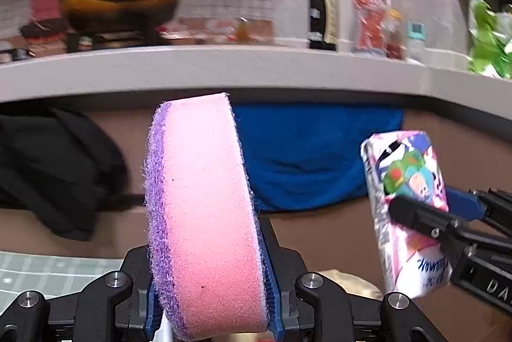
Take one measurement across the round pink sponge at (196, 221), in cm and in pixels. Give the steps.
Actual size ≈ 2.9 cm
Edges: (148, 233), (254, 207)
Size in pixels = √((254 - 148)² + (233 - 207)²) = 109 px
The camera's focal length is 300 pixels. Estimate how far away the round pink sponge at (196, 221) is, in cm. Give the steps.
Depth = focal length · actual size / size in pixels = 300 · 2.9 / 109 = 8.0 cm
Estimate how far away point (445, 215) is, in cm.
11.8
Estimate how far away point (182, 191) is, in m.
0.079
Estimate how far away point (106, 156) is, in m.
0.385
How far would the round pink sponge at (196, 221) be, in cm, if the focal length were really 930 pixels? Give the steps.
Depth = focal length · actual size / size in pixels = 930 · 2.9 / 109 = 24.7 cm
